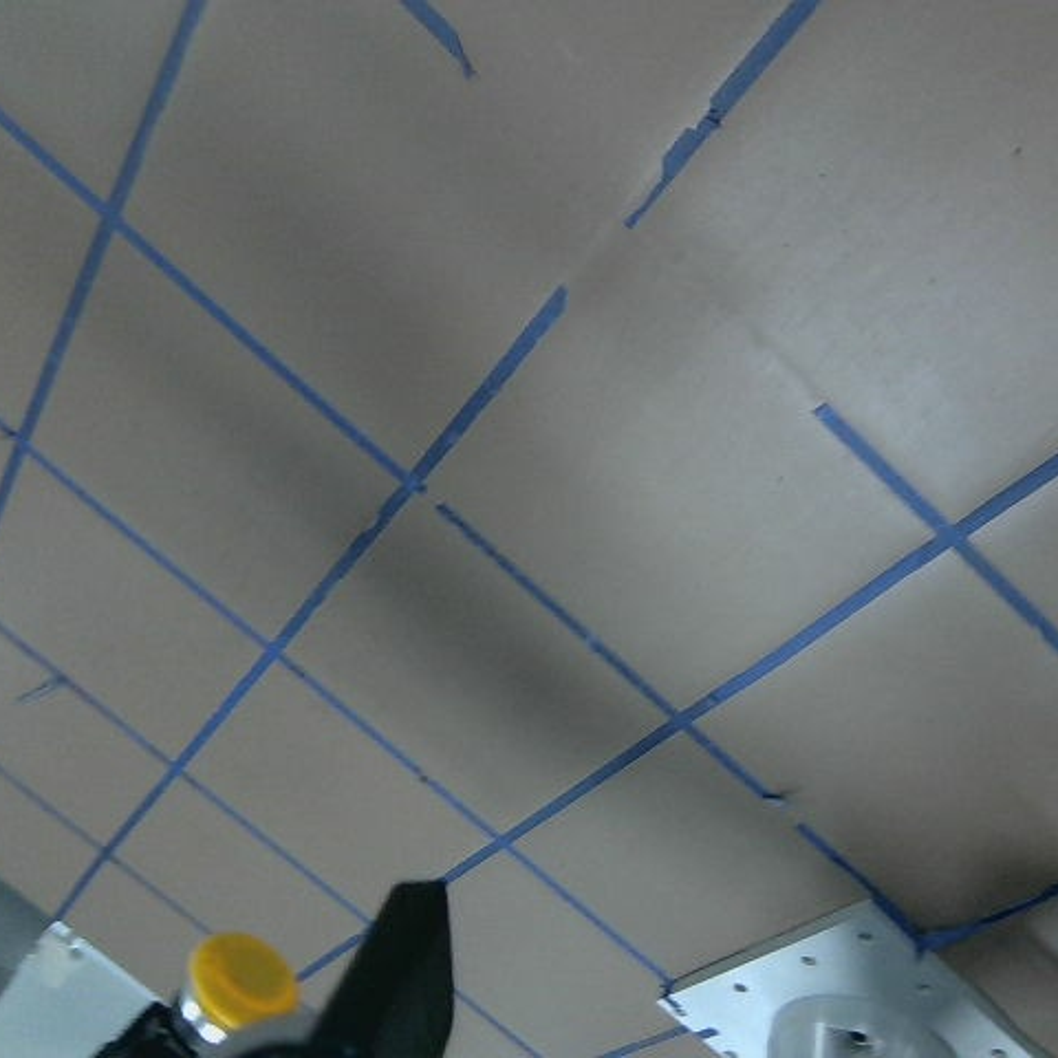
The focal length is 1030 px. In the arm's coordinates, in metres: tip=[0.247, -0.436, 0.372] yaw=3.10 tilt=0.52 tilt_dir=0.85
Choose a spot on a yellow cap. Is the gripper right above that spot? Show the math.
Yellow cap: pixel (239, 970)
Where the gripper would land: (982, 268)
Offset right in the image ~ -0.265 m
Offset up in the image ~ -0.264 m
Image right, in the arm's axes = (cos(yaw), sin(yaw)) = (cos(3.10), sin(3.10)) = (-0.999, 0.042)
Image up, in the arm's axes = (-sin(yaw), cos(yaw)) = (-0.042, -0.999)
Move = offset right * image right + offset up * image up = -0.265 * (-0.999, 0.042) + (-0.264) * (-0.042, -0.999) = (0.276, 0.253) m
New position = tip + move = (0.247, -0.436) + (0.276, 0.253) = (0.523, -0.183) m
Length of the move = sqrt(0.276**2 + 0.253**2) = 0.374 m
Lined up (within 0.02 m)? 0.374 >= 0.02, so no
